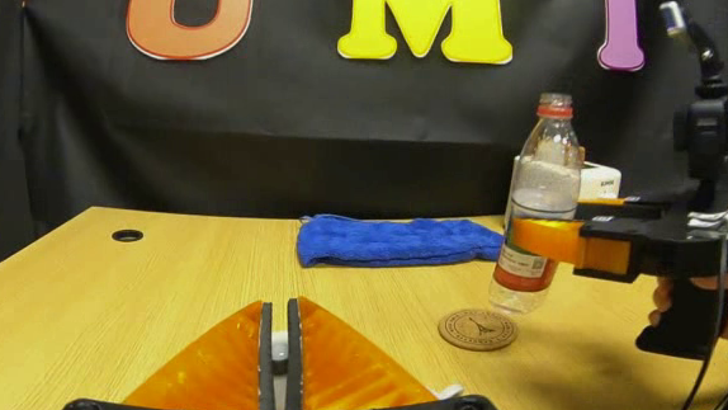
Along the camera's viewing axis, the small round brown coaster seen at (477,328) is 44 centimeters out.
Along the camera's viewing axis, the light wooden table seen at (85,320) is 35 centimeters out.
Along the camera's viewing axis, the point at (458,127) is 74 centimeters out.
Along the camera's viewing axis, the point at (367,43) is 70 centimeters out.
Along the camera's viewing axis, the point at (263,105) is 70 centimeters out.
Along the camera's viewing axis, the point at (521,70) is 72 centimeters out.
